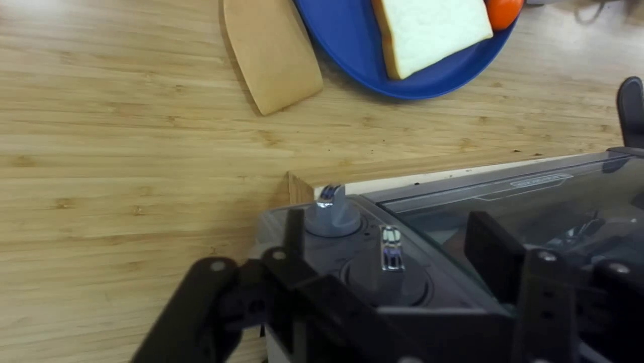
closer to camera (the point at 197,162 vs the point at 255,276) ... point at 255,276
the point at 467,98 ↔ the point at 216,72 distance (cm) ... 25
the point at 382,174 observed depth (cm) ... 31
camera-to-point at 216,72 distance (cm) ... 29
